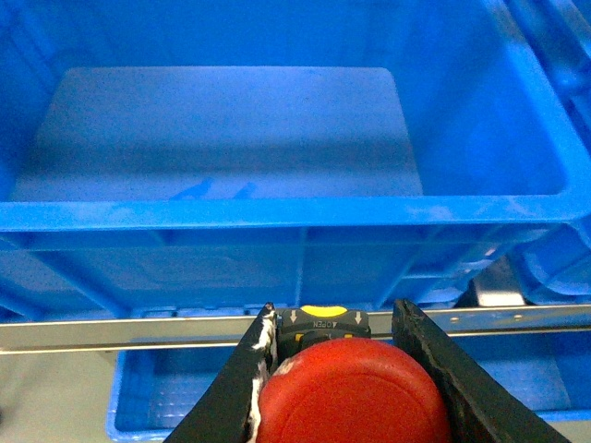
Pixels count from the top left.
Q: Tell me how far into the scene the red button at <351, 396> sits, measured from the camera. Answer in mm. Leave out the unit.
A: 66
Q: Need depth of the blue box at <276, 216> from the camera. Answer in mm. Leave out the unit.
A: 163
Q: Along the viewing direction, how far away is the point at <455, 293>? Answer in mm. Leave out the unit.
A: 276
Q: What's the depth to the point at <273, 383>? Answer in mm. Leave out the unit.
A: 67
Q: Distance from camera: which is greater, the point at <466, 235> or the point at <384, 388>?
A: point at <466, 235>
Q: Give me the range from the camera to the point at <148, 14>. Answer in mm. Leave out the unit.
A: 396
